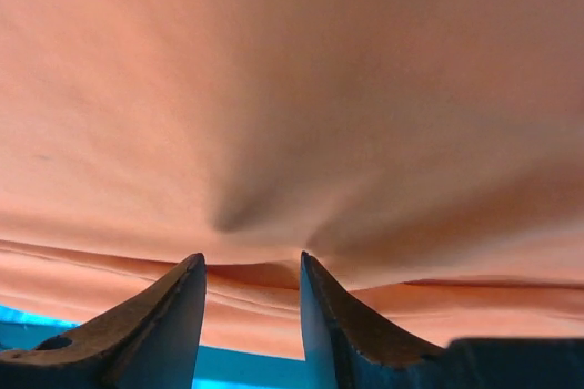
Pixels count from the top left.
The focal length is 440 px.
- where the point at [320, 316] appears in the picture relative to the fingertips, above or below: Below.
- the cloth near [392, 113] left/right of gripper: Right.
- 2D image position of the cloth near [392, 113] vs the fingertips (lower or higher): Higher.
